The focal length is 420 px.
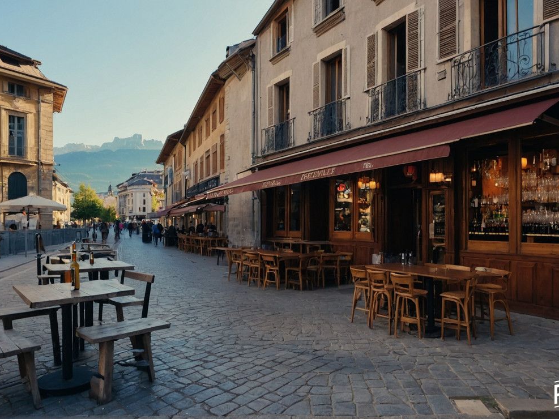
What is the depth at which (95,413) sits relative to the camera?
3.33 m

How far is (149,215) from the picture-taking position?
45.4 m

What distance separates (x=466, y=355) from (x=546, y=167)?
3764 millimetres

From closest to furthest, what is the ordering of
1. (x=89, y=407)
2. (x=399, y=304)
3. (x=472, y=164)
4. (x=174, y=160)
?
(x=89, y=407) < (x=399, y=304) < (x=472, y=164) < (x=174, y=160)

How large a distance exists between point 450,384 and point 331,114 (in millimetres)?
8764

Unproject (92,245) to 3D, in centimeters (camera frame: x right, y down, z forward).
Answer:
(-643, 124, 1442)

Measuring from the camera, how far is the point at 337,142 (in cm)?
1068

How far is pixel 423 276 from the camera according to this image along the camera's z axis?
557 centimetres

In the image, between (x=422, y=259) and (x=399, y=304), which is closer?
(x=399, y=304)

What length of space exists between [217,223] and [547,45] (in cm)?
1887

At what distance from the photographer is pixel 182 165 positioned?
35978 mm

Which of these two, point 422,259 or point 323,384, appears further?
point 422,259

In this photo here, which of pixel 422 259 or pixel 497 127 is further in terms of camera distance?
pixel 422 259

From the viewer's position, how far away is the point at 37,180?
29.9 metres

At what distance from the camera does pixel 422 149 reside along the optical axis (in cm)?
703

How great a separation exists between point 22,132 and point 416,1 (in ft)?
97.1

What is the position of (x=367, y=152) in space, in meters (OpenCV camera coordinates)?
(1.78, -1.16, 8.67)

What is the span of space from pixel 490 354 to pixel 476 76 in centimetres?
500

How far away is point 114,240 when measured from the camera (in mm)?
35850

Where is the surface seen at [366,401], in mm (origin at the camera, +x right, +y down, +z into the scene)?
(719, 1594, 3541)

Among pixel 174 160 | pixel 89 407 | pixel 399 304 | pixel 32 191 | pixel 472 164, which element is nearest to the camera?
pixel 89 407

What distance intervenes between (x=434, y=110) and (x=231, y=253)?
612cm

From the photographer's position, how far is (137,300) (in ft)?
17.0
